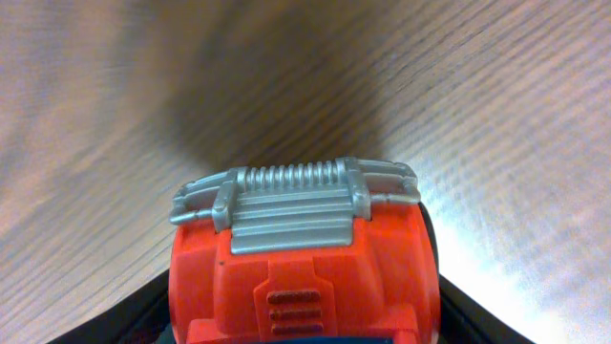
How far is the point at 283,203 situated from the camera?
0.07m

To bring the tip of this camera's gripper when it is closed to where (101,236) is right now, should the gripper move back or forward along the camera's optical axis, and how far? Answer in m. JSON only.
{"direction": "forward", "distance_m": 0.032}

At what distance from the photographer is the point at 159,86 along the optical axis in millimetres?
102

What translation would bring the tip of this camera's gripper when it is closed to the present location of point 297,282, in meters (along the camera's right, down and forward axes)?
(-0.001, -0.014, -0.037)

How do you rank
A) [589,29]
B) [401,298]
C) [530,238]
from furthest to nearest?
[530,238] → [589,29] → [401,298]

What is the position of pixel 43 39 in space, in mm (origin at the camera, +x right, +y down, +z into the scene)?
(-82, -42, 97)

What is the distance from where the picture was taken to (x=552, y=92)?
0.10 m

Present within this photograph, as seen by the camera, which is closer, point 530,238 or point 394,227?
point 394,227

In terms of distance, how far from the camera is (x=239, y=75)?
100 millimetres

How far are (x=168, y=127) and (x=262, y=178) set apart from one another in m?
0.05

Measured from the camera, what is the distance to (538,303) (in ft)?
0.43

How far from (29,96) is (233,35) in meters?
0.07

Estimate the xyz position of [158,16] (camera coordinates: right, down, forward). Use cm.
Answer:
(-4.4, -4.7, 9.3)

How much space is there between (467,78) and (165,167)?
4.22 inches

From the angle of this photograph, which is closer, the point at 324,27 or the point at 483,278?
the point at 324,27

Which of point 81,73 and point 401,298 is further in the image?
point 81,73

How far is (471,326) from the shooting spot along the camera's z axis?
5.9 centimetres

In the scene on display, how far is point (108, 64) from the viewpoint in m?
0.10

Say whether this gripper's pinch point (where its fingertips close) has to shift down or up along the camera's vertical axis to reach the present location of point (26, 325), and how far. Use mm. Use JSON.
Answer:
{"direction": "down", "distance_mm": 40}

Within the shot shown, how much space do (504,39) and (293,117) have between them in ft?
0.22

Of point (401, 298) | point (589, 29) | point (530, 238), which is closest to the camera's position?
point (401, 298)

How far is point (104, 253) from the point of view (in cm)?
13.0

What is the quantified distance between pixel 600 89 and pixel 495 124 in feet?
0.10

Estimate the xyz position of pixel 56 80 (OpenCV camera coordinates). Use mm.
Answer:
(-82, -30, 102)

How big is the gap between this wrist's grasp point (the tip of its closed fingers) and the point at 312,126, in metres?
0.05

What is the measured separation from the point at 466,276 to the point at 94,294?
0.16m

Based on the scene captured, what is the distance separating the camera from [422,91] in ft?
0.33
